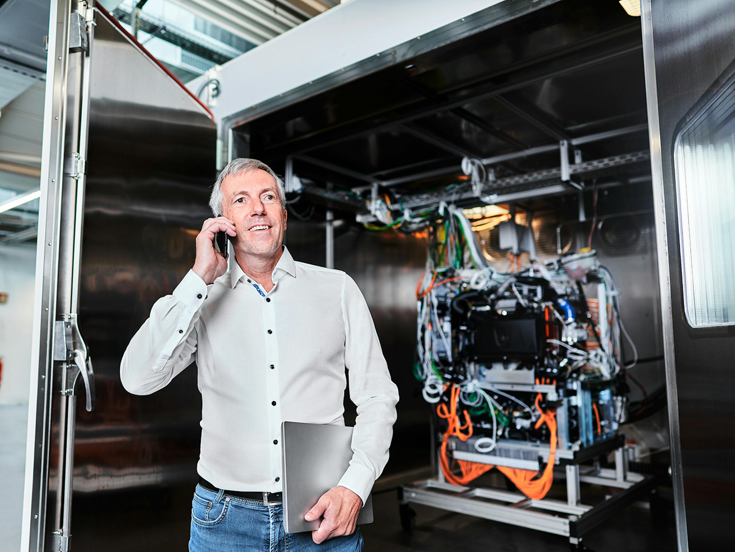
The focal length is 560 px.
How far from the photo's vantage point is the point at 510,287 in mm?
4106

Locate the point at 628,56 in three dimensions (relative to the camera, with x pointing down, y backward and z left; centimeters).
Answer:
(-107, -272, -128)

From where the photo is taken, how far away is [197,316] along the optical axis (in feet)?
3.99

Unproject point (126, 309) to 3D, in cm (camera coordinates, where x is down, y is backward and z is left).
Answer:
(11, -192, 83)

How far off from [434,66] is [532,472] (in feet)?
9.31

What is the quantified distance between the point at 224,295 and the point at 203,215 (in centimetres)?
120

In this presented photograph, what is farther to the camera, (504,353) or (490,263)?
(490,263)

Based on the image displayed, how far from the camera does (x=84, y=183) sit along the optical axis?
5.56ft

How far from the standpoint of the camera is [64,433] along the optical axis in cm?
161

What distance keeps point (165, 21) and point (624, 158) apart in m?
2.92

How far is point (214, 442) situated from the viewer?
129 centimetres

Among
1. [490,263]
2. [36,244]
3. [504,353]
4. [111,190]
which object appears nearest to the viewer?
[111,190]

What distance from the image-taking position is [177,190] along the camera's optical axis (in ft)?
7.51

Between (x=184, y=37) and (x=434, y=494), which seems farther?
(x=434, y=494)

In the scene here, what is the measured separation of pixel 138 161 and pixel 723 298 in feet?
6.12

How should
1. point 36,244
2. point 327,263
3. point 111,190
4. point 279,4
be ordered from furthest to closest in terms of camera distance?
point 327,263
point 279,4
point 36,244
point 111,190

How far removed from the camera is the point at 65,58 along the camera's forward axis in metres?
1.67

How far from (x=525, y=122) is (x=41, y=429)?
3.16 meters

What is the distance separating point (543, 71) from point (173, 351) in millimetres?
2010

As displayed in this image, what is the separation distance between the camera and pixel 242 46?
3525 mm

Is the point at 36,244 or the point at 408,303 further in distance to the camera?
the point at 408,303

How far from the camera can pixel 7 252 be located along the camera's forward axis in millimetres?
2505

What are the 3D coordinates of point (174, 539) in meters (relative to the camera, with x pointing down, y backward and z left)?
(1.03, -2.18, 0.76)
